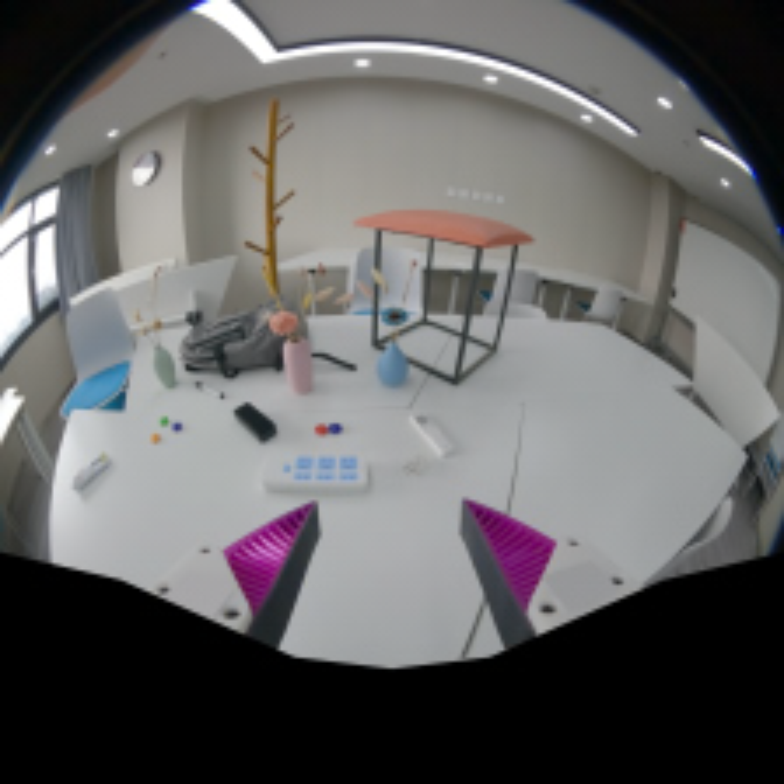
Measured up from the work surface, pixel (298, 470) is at 1.2 inches.
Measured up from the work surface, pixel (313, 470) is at 1.1 inches.
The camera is 19.9 inches above the work surface.
